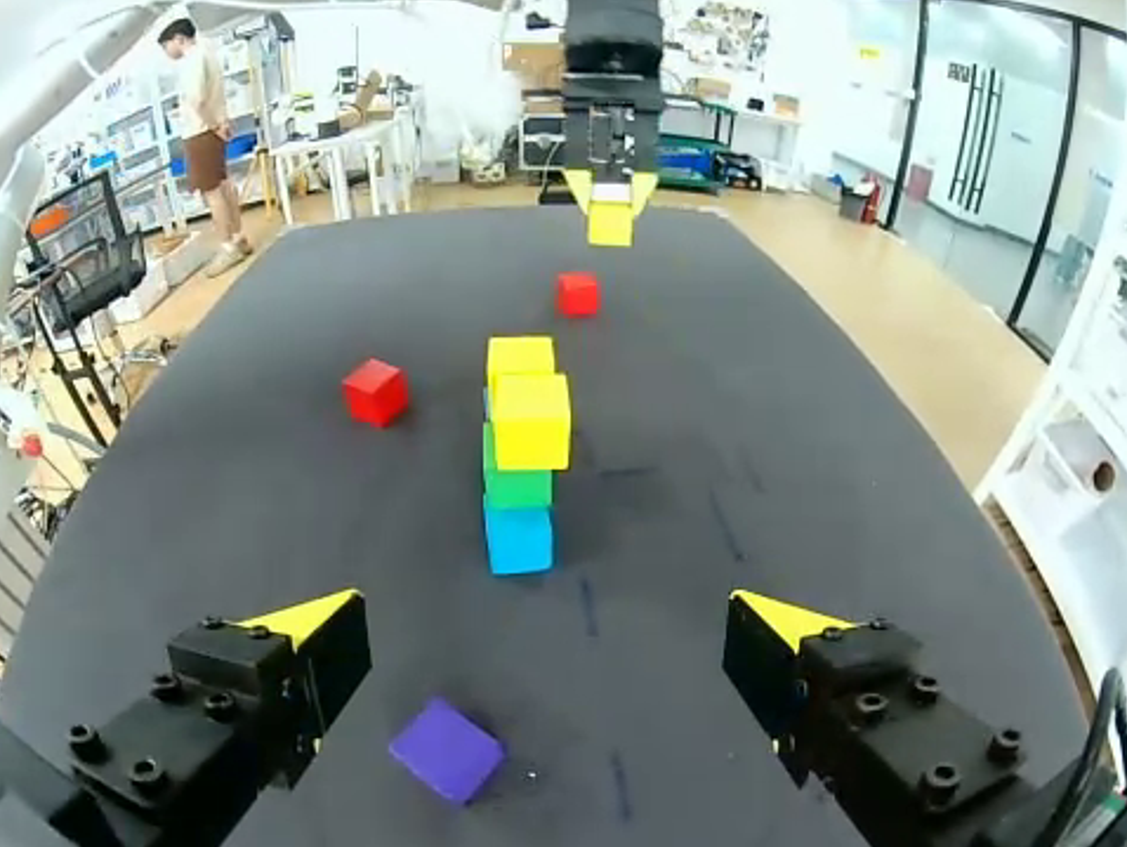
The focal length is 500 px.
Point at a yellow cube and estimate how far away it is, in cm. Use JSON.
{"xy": [531, 404], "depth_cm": 20.1}
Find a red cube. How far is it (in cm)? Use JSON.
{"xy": [373, 388], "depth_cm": 30.5}
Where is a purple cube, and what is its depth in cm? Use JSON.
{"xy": [442, 746], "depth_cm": 14.8}
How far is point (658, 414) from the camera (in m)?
0.34
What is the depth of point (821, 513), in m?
0.27
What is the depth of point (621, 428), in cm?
32.5
